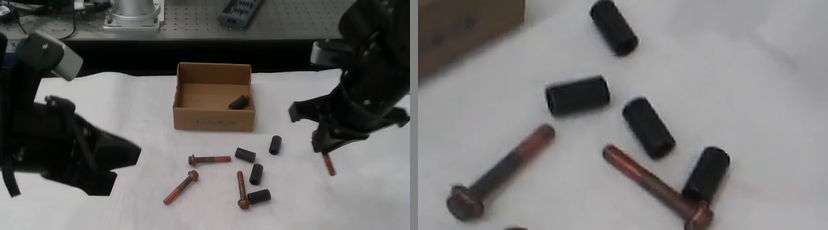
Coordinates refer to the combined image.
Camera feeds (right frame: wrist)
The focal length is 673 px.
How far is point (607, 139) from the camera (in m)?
0.40
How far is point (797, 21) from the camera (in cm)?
48.9
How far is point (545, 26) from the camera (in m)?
0.44
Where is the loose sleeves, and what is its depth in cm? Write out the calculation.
Location: (648, 129)
Edge pixels: (630, 103), (667, 155)
Size in the image = √((667 - 630)² + (155 - 103)²) = 64 px
True size ≈ 3.8 cm
Depth = focal length × true size / size in the image = 673 × 3.8 / 64 = 40.0 cm
